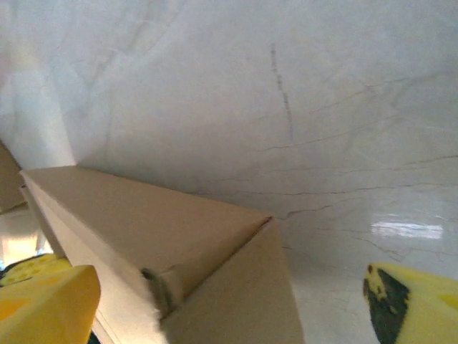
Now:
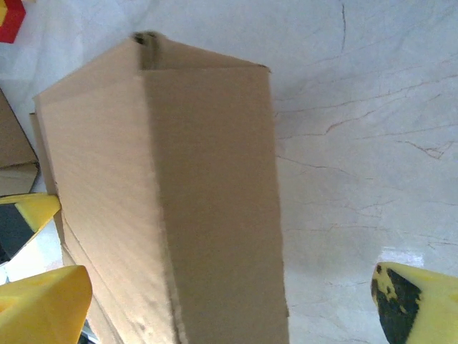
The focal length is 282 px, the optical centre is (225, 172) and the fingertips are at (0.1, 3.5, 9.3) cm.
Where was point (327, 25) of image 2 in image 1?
[270, 115]
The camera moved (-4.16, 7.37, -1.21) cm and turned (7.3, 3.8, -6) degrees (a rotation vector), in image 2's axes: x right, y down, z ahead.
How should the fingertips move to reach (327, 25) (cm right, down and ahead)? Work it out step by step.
Match in image 1: (270, 115)
Lens distortion: small
Without the rotation = (270, 115) rotated by (-7.3, -3.8, 6) degrees = (254, 156)
Parallax in y = 156 − 25 = 131 px
Pixels from centre = 156 − 172 = -16 px
Depth = (focal length × move down − pixels from centre × move ahead) / parallax = (282 × 7.37 − (-16) × (-1.21)) / 131 = (2078.34 − 19.36) / 131 = 2058.98 / 131 = 15.7 cm
Right of the camera = (x − centre x) × depth / focal length = (327 − 225) × 15.7 / 282 = 5.7 cm
Down from the camera = (y − centre y) × depth / focal length = (25 − 172) × 15.7 / 282 = -8.2 cm
From the fingertips = (right, down, depth) − fingertips = (5.7, -8.2, 15.7) − (0.1, 3.5, 9.3) = (5.6, -11.7, 6.4) cm
If I closed now, would that point be between the fingertips? no
